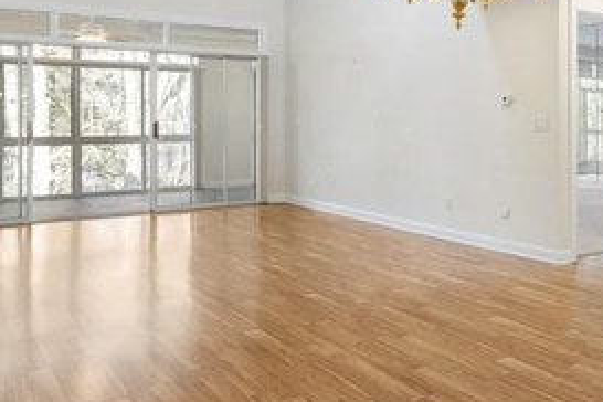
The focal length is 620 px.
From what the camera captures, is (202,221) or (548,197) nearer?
(548,197)

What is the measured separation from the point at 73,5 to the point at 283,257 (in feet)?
16.6

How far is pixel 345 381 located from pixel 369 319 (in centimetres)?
98

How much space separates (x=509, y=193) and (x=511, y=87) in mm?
1031

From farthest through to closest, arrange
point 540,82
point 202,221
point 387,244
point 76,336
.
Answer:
point 202,221 → point 387,244 → point 540,82 → point 76,336

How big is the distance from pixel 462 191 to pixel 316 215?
287 centimetres

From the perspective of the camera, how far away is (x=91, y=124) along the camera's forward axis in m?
9.65

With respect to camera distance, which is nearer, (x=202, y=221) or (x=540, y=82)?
(x=540, y=82)

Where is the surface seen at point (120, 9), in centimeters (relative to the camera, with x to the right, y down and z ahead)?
(-240, -270, 931)

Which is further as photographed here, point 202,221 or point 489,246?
point 202,221

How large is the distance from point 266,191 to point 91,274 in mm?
4656

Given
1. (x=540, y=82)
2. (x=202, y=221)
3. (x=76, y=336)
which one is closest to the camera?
(x=76, y=336)

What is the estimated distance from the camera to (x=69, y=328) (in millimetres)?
4514

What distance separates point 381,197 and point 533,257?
266cm

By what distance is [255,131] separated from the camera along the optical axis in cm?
1037

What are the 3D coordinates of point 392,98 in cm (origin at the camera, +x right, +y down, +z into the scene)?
(112, -125, 752)

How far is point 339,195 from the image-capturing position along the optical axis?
890cm

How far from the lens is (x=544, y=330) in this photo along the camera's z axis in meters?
3.77

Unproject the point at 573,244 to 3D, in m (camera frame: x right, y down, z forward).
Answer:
(2.47, 0.42, 5.37)

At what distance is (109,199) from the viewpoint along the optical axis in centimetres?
1014

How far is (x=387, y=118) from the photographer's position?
7642 mm

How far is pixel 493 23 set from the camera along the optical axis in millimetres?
5773

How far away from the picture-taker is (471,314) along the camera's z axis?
13.7 ft
